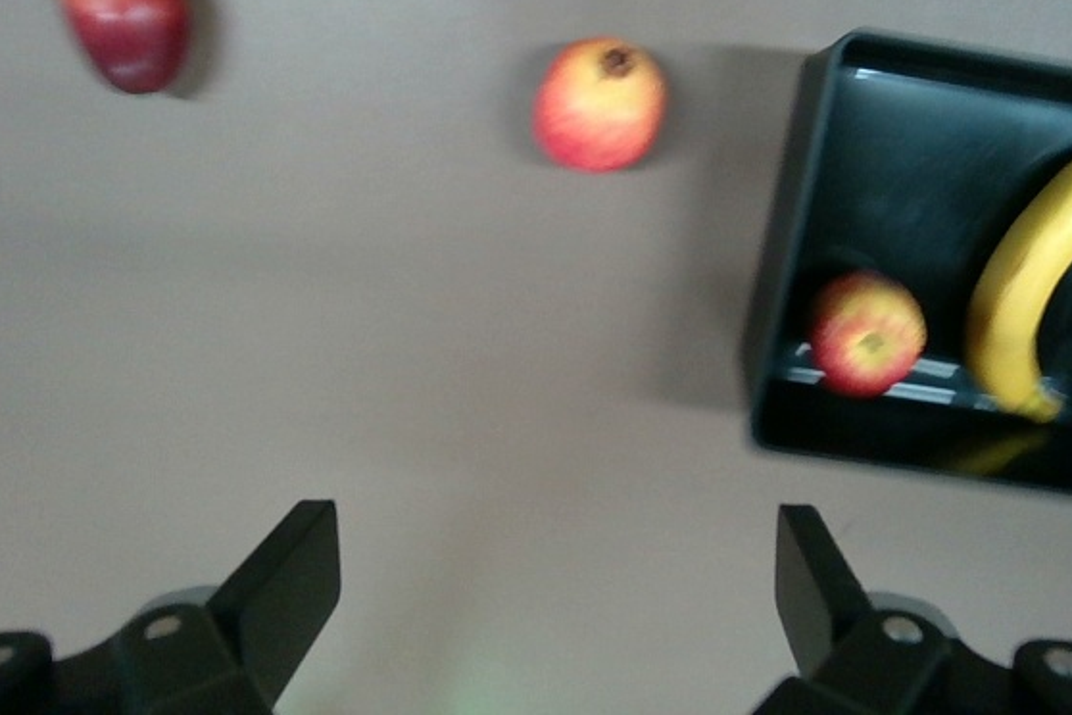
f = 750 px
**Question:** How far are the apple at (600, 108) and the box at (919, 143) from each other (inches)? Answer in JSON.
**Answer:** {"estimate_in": 8.7}

